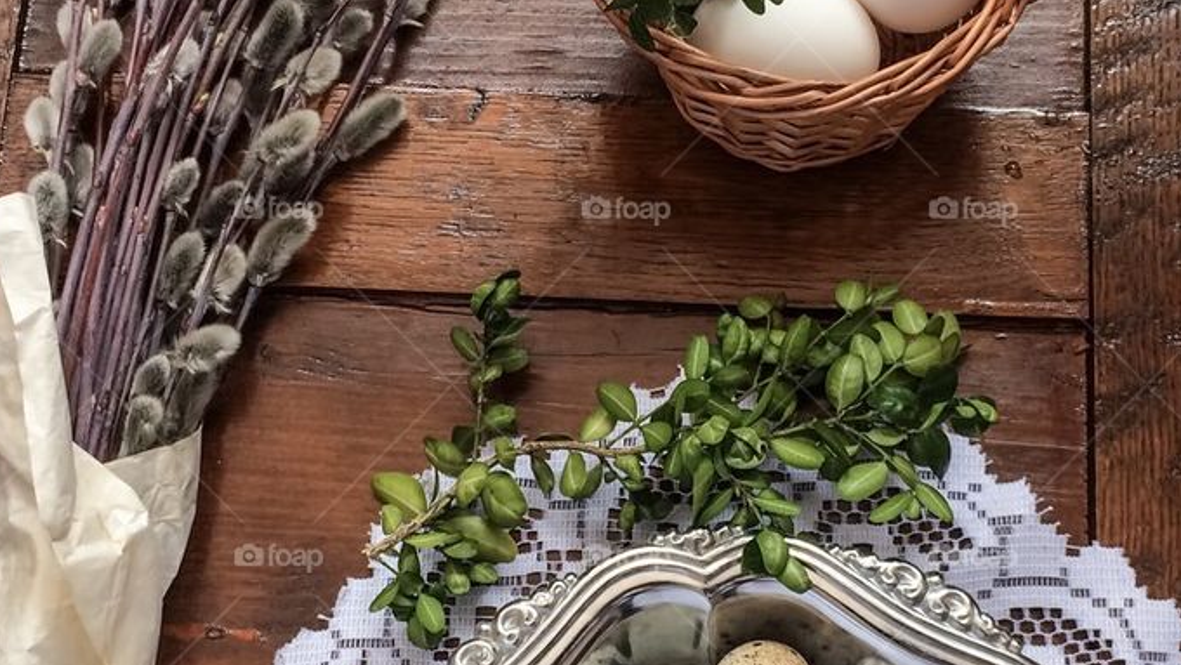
- length the green boxwood sprig @ (685,440) please
- I'd guess 17.2 centimeters.
- Estimate the distance between the camera and the green boxwood sprig @ (685,440).
- About 67.3 centimeters from the camera.
